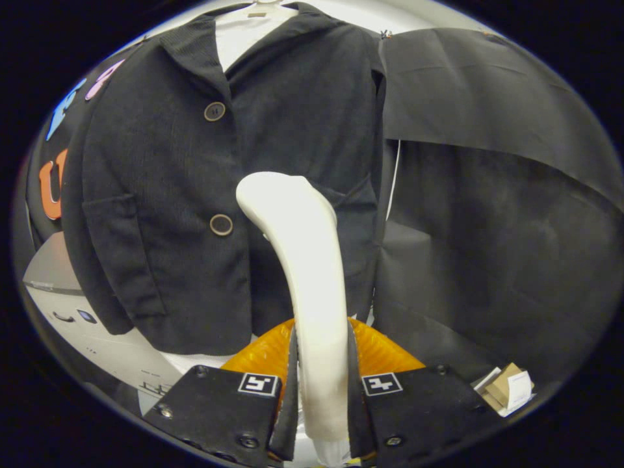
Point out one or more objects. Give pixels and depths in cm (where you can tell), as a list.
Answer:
- garment steamer [307, 260]: 11.4 cm
- patch pocket [117, 253]
- dark jacket [196, 195]: 17.1 cm
- white appliance [73, 305]

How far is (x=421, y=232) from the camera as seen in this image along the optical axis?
72.1 centimetres

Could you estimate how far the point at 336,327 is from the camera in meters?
0.101

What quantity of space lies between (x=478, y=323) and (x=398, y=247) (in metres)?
0.501

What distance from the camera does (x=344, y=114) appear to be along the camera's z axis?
7.88 inches

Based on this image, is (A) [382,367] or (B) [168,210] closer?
(A) [382,367]

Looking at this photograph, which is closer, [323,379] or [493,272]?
[323,379]

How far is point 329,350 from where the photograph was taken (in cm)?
9.3

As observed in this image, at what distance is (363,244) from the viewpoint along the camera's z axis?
0.888 ft

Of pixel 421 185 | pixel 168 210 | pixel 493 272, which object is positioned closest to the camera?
pixel 168 210

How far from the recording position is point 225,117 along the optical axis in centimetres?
15.2

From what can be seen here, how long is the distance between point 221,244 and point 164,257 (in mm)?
66

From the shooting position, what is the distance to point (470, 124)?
362 mm

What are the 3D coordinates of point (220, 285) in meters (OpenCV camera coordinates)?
(-0.097, 0.062, 0.200)

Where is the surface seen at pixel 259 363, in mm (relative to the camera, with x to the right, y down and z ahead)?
(-27, 71, 79)

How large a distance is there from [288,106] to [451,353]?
3.481 ft

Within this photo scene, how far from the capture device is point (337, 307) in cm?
10.7

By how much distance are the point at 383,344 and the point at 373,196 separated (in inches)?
8.23
